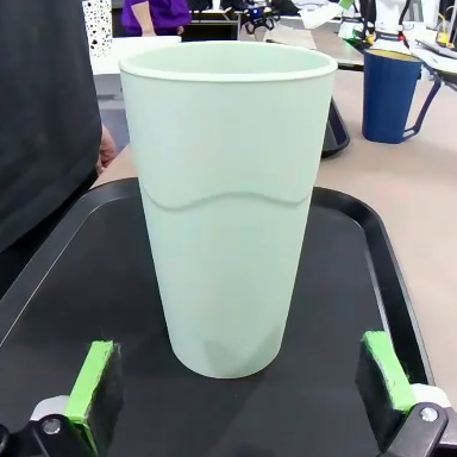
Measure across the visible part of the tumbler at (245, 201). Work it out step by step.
True size ≈ 16.4 cm
Edge pixels: (224, 41), (267, 365)
Size in pixels = √((267 − 224)² + (365 − 41)²) = 327 px
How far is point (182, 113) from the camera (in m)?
0.14
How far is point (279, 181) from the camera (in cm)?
15.6
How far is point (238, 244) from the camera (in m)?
0.17
